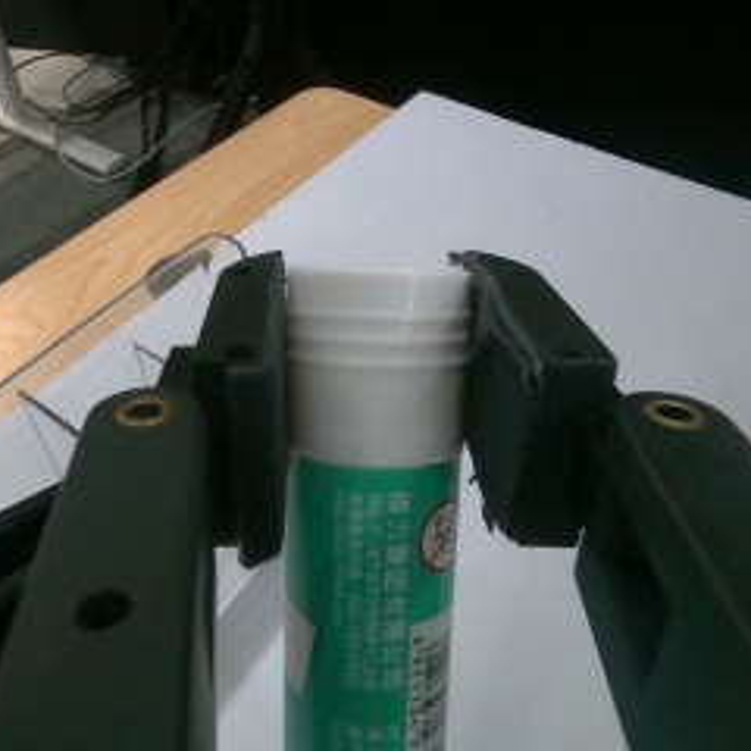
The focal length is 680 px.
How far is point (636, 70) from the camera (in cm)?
99.0
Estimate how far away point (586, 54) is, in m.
1.030
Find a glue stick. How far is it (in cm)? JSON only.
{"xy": [377, 320], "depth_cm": 9.6}
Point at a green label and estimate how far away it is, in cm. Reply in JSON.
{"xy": [373, 517], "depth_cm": 9.8}
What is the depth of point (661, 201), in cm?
42.4
